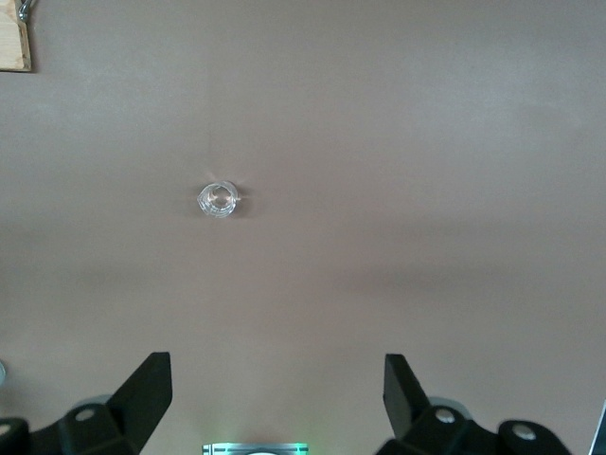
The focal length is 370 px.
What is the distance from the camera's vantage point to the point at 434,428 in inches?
3.92

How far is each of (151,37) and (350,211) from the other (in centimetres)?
37.9

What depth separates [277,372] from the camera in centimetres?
64.6

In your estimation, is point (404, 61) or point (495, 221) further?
point (495, 221)

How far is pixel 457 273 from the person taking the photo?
619mm

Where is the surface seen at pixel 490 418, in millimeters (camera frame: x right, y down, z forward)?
(357, 365, 701)

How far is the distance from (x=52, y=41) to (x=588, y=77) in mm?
777

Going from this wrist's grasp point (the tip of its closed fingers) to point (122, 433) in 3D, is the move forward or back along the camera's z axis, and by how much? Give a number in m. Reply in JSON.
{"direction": "back", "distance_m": 0.049}

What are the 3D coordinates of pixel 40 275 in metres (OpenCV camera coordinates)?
(-0.421, 0.073, 0.577)

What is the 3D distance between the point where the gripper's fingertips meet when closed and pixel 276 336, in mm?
482

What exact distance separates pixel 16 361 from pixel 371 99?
0.720 m

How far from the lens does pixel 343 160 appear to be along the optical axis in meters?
0.559

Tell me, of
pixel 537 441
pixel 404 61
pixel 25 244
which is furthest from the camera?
pixel 25 244

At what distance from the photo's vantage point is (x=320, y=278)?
1.986 ft

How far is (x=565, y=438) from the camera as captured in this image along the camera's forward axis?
2.381ft

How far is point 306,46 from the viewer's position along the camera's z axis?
51.6 cm

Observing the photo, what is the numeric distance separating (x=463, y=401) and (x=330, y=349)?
0.283 meters

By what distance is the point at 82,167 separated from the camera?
21.24 inches

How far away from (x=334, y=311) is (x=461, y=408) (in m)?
0.325

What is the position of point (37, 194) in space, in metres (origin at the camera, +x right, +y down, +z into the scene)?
(-0.403, -0.052, 0.546)

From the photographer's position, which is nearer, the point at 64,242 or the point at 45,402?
the point at 64,242

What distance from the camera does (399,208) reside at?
22.98 inches

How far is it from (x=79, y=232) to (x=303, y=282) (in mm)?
360

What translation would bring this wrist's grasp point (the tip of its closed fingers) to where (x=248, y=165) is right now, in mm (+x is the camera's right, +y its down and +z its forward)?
(-74, -156, 388)

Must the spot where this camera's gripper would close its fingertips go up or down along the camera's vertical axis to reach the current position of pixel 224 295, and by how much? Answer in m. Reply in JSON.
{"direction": "down", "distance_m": 0.049}

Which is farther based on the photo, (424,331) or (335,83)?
(424,331)

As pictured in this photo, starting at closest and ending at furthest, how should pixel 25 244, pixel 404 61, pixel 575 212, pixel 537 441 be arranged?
pixel 537 441 < pixel 404 61 < pixel 25 244 < pixel 575 212
